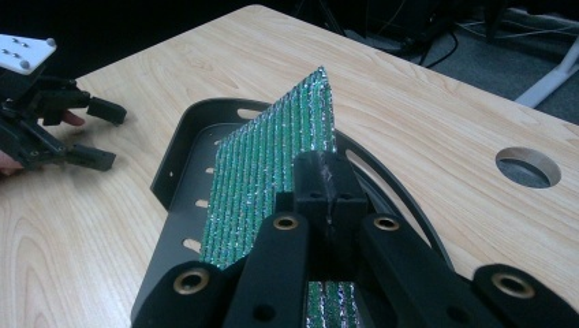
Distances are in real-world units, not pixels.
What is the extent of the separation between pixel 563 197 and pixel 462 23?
184.6cm

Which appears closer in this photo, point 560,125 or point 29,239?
point 29,239

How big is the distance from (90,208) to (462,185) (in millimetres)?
355

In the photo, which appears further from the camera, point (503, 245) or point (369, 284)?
point (503, 245)

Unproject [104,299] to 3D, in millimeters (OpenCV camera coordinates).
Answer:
(-144, 107, 230)

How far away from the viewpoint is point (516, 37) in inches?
61.09

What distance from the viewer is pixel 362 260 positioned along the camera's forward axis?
76 mm

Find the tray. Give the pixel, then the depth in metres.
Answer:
[172, 164], 0.284 metres

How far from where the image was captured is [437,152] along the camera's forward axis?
0.293 metres

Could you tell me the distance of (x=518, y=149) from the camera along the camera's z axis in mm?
288

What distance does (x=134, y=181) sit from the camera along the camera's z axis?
1.025 feet

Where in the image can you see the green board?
(273,164)

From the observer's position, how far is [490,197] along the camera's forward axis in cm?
25.4

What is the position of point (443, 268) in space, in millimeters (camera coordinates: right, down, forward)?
(30, 20, 57)

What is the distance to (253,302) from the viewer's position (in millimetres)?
50

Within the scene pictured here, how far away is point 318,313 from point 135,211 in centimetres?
25.5

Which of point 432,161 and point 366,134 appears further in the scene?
point 366,134

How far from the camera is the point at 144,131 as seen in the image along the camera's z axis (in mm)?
366

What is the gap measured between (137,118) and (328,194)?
375mm
